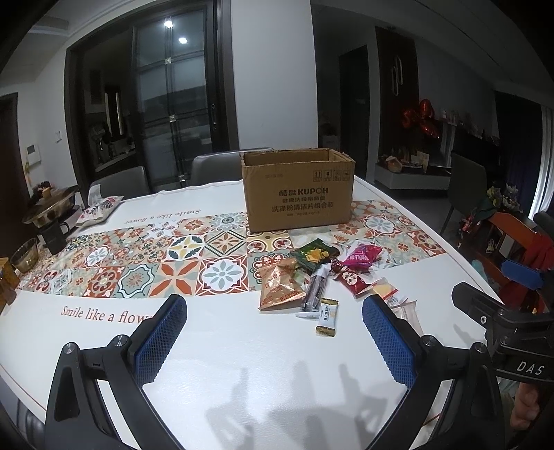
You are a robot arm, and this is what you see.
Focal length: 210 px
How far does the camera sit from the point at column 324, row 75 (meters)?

around 3.01 m

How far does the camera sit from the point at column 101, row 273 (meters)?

around 0.36 m

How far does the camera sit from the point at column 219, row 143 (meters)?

around 1.49 m

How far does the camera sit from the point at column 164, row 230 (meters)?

around 0.51 m

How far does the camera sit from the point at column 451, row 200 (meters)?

around 1.24 m

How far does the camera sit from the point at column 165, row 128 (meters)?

around 1.37 m

